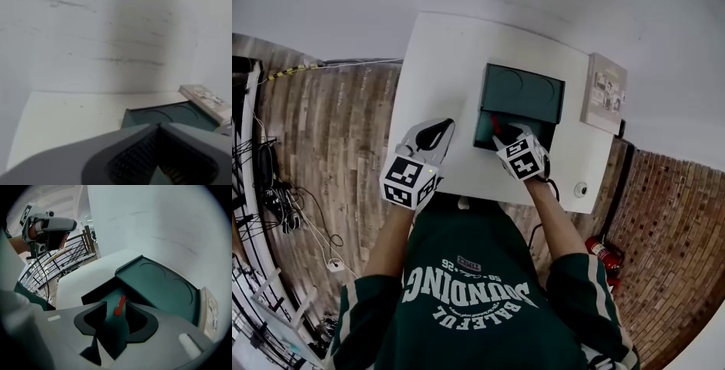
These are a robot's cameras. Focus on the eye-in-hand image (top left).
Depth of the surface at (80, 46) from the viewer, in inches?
The camera is 16.0 in from the surface at (80, 46).
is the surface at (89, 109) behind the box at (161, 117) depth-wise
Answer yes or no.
Yes
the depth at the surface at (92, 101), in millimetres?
About 471 mm from the camera.
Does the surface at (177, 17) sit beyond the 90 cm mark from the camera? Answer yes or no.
No
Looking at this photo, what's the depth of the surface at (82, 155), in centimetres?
About 7.1 cm.
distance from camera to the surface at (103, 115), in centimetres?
Its depth is about 42.8 cm.
